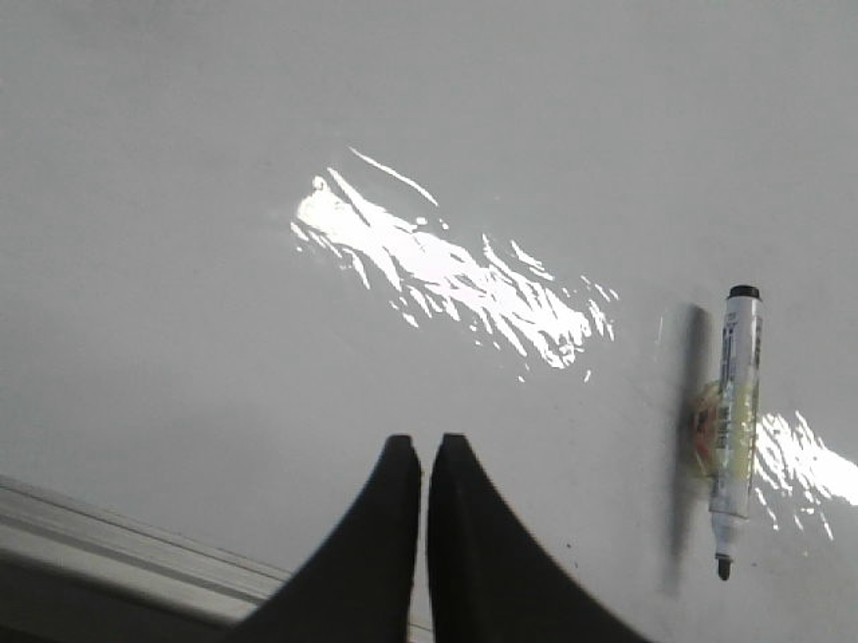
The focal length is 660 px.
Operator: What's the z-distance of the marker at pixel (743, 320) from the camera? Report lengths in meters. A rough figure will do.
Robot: 0.30 m
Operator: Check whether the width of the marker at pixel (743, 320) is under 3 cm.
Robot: yep
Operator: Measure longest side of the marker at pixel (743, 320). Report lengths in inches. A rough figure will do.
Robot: 5 in
